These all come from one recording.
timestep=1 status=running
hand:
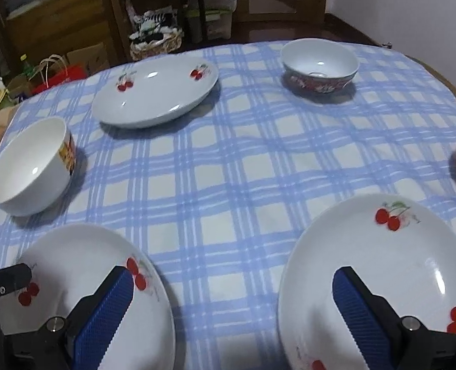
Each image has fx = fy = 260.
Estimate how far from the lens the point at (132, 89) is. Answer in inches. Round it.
15
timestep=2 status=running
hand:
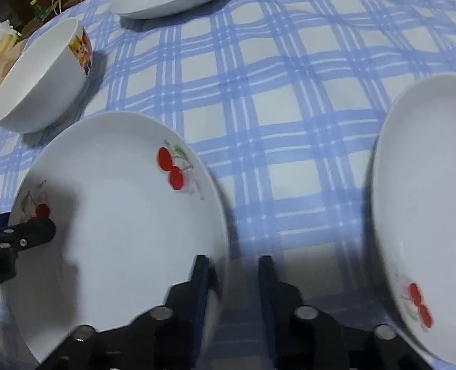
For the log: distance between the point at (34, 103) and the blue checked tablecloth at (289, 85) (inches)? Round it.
8
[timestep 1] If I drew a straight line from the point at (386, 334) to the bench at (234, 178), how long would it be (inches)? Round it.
8
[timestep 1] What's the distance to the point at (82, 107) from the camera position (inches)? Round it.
15
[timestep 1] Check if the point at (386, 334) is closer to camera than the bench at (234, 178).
Yep.
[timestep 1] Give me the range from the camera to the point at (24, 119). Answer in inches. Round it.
15
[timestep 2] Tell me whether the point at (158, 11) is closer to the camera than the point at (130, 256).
Nope.
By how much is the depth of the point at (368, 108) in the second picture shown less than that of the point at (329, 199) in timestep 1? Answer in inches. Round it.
3
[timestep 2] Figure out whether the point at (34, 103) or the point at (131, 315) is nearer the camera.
point at (131, 315)
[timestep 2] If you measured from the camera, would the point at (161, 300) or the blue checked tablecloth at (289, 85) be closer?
point at (161, 300)
